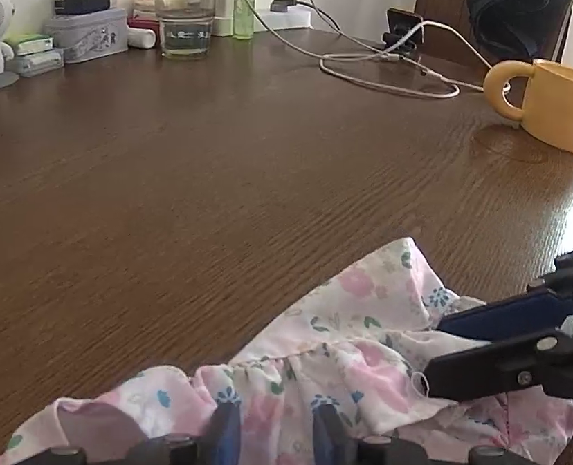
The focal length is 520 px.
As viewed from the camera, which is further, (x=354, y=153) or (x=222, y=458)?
(x=354, y=153)

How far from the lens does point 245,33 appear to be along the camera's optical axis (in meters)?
0.730

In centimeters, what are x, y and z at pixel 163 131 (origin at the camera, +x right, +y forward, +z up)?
(-9.8, 40.2, 8.3)

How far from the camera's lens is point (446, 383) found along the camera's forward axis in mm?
166

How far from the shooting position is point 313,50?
70.3cm

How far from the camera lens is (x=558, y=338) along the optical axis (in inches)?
5.77

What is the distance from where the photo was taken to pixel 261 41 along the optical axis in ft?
2.415

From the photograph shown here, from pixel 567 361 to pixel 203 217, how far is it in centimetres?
20.8

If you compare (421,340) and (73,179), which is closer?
(421,340)

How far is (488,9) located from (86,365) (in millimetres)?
1170

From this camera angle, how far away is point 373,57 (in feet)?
2.281

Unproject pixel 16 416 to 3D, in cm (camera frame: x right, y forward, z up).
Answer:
(-10.1, 16.3, -6.6)

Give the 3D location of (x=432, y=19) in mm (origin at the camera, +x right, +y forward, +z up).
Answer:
(369, 1195, 552)

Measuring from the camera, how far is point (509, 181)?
0.380 m

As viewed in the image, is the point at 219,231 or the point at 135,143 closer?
the point at 219,231

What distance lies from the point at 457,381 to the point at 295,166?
22.3 cm

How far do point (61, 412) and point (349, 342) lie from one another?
0.096m

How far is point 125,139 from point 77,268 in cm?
17.1

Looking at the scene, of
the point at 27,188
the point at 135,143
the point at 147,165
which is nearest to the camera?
the point at 27,188

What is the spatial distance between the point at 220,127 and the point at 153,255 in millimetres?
188

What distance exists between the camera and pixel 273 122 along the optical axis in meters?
0.432

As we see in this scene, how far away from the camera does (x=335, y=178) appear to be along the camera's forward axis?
1.144ft

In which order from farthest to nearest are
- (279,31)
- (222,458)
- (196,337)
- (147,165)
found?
(279,31) > (147,165) > (196,337) > (222,458)
